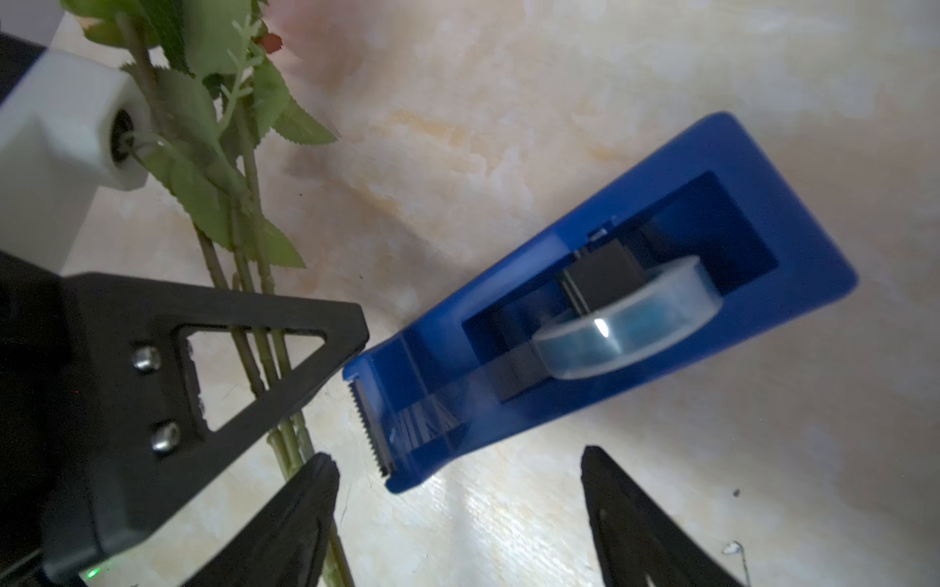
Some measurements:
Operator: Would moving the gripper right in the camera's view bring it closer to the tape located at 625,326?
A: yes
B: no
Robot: A: yes
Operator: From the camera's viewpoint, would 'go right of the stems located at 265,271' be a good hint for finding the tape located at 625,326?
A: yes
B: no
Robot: A: yes
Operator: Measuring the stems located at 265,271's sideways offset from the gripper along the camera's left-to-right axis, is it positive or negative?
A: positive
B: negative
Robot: B: negative
